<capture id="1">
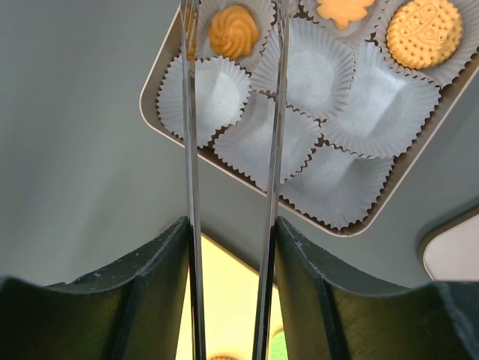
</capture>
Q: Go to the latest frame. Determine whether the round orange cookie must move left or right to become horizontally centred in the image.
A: left
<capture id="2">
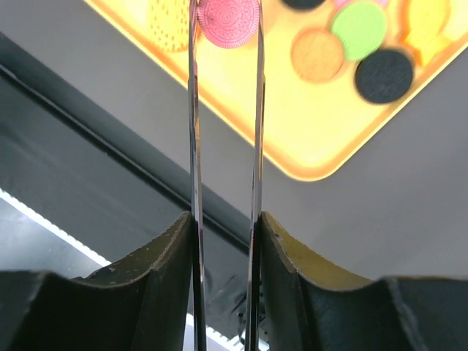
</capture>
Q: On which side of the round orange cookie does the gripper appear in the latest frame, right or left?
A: left
